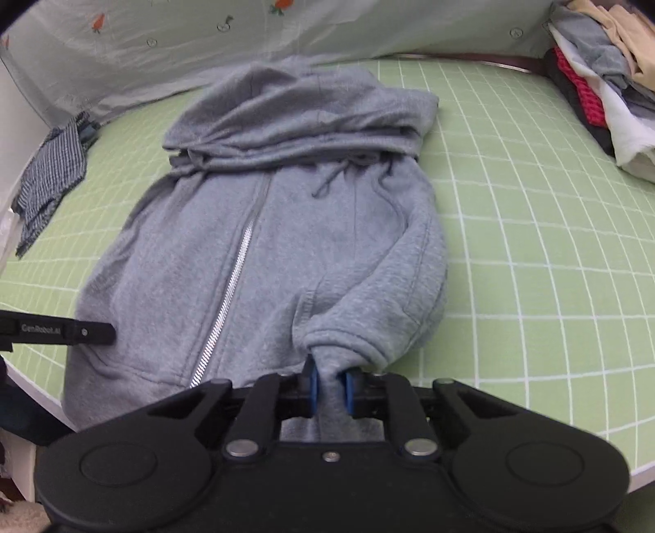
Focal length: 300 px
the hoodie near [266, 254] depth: 23.9 cm
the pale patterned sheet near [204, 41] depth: 45.6 cm
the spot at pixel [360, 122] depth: 27.3 cm
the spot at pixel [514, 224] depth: 23.7 cm
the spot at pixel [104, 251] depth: 29.7 cm
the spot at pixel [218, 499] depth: 3.9 cm
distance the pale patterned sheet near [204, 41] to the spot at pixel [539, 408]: 79.0 cm
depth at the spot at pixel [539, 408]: 15.7 cm
